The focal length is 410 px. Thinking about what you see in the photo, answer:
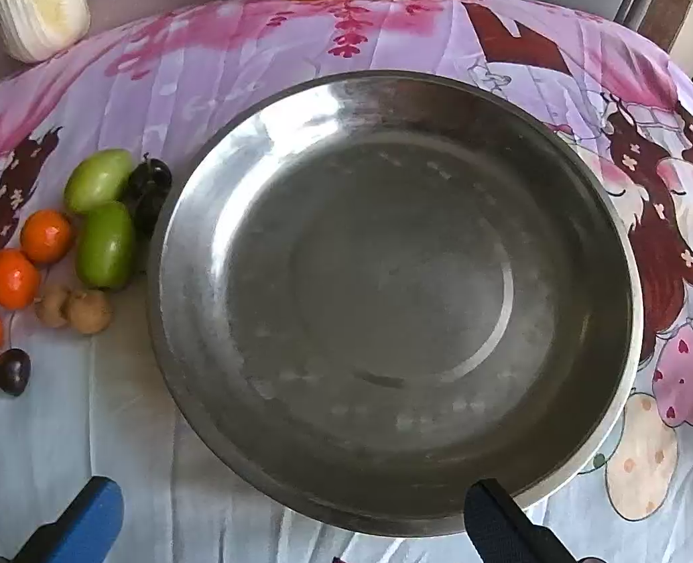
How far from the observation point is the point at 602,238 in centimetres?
18.3

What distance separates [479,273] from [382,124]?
104mm

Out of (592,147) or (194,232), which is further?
(592,147)

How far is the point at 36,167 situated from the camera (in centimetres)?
25.8

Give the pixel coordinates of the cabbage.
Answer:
(40,4)

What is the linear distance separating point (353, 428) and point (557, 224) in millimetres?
154

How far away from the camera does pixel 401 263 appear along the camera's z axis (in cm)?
20.6

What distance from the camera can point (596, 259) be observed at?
0.19 meters

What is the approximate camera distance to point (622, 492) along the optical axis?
0.489 feet

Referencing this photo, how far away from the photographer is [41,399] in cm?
17.9

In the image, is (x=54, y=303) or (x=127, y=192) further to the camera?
(x=127, y=192)

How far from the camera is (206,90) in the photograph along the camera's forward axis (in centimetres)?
27.2

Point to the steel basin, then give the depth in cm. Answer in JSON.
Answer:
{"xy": [389, 303], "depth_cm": 19.7}

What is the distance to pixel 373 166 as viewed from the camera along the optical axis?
0.23 m

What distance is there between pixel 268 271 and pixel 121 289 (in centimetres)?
8.5

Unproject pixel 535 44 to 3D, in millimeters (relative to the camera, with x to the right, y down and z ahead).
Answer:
(173, -217, 296)

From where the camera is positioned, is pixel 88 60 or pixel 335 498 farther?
pixel 88 60

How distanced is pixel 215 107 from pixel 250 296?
0.497 ft

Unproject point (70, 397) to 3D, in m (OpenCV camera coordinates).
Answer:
(-0.148, 0.058, 0.179)
